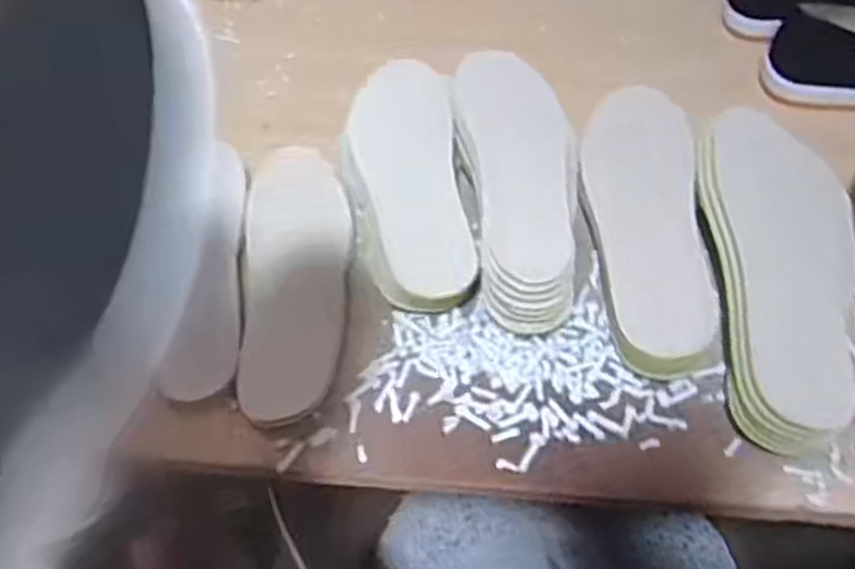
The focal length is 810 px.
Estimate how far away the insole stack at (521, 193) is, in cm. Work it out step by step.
Edge pixels: (500, 50), (546, 333)
Physical size ≈ 23.3 cm
Size in pixels = sqrt((546 - 500)^2 + (333 - 50)^2) = 287 px
Distance = focal length * physical size / size in pixels = 810 * 23.3 / 287 = 65.8 cm
